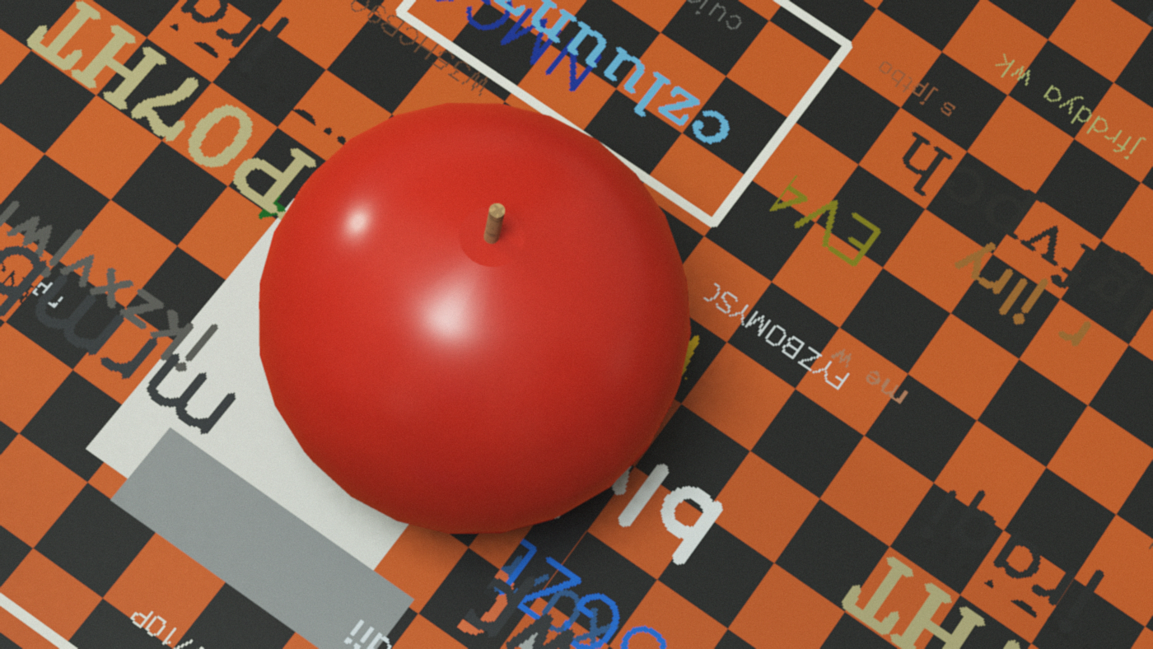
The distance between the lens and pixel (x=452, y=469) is 498 millimetres.
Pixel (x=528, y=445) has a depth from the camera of 497 millimetres.
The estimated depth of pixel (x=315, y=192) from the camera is 510 millimetres.
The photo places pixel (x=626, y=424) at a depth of 506 millimetres.
